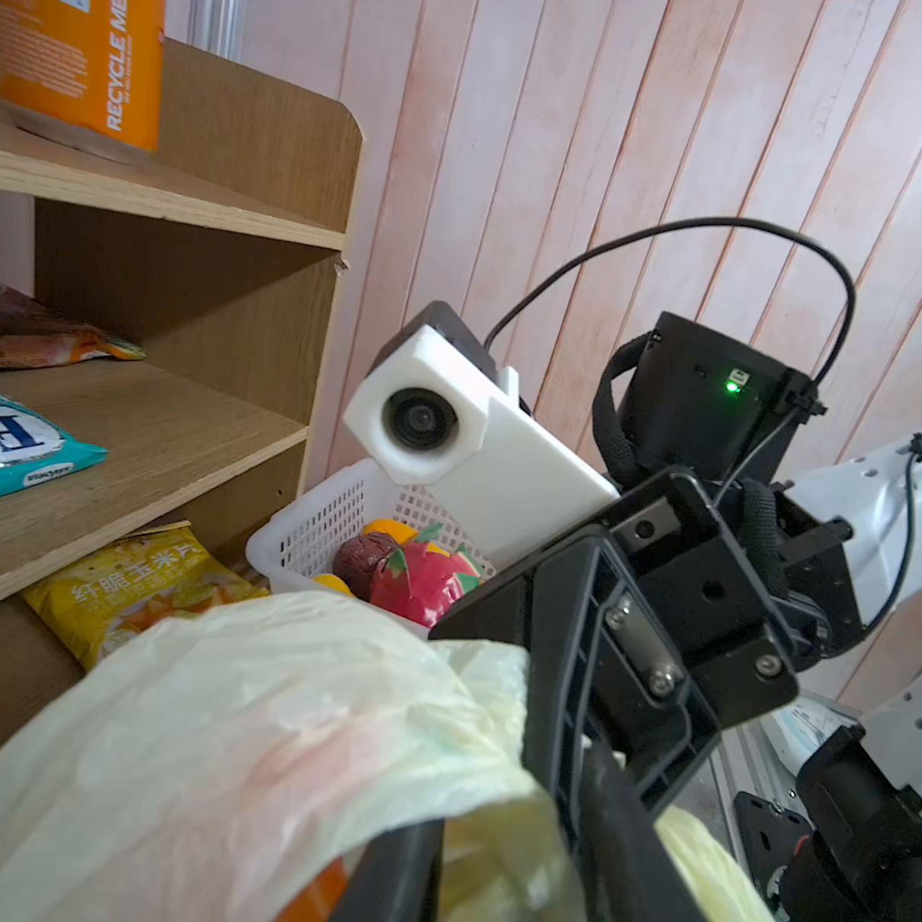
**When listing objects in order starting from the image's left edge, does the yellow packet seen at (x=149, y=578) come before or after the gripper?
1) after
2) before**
2) before

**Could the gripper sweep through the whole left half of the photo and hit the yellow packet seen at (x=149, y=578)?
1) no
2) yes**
2) yes

